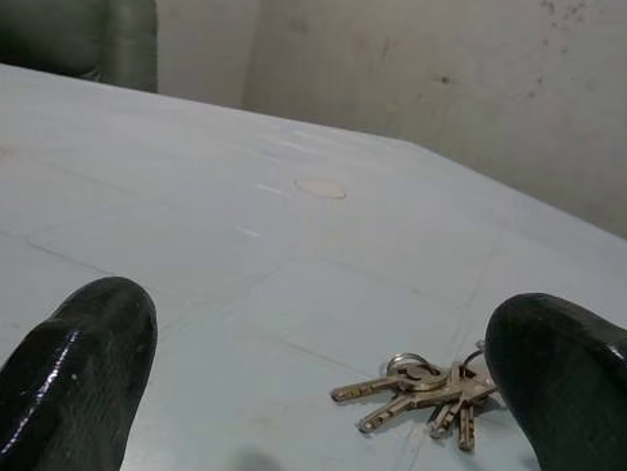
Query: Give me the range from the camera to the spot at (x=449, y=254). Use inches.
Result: 17.4 inches
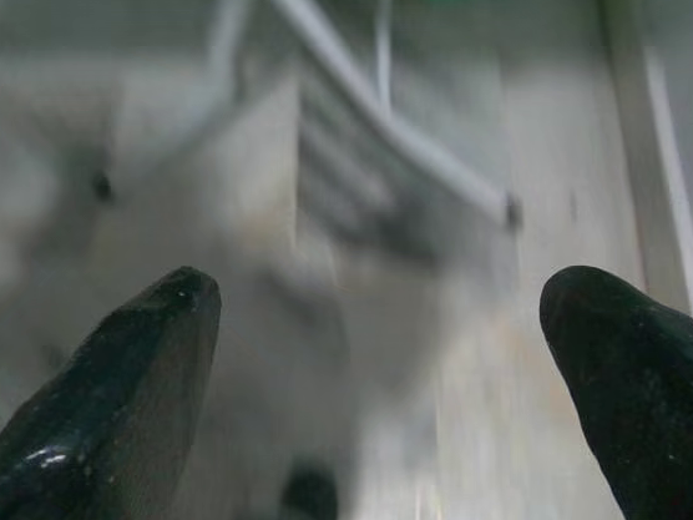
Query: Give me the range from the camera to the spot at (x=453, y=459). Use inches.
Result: 23.9 inches
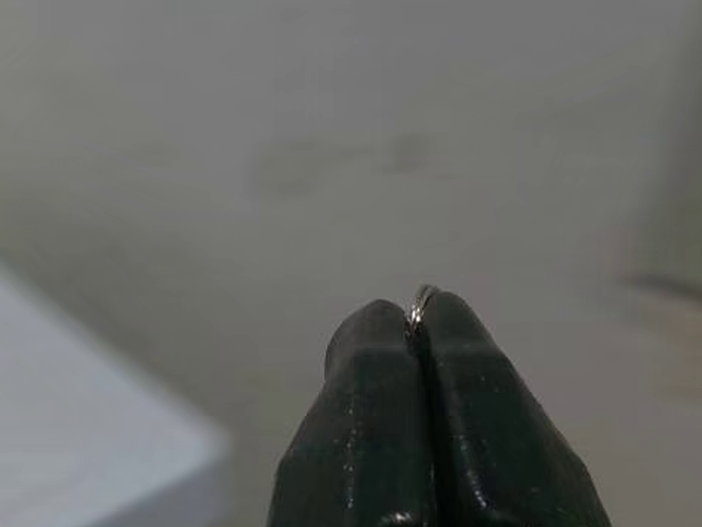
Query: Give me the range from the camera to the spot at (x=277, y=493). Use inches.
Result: 2.3 inches
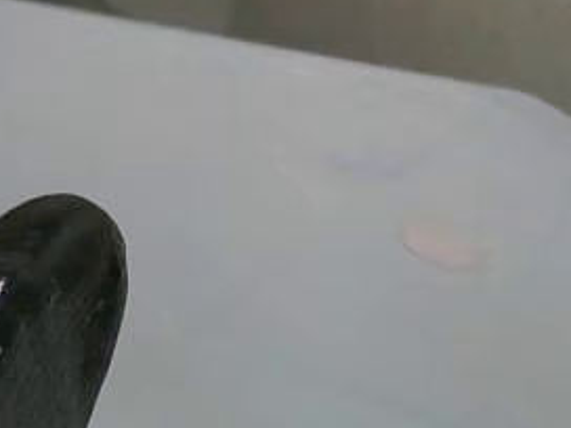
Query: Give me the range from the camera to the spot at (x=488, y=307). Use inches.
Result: 17.5 inches
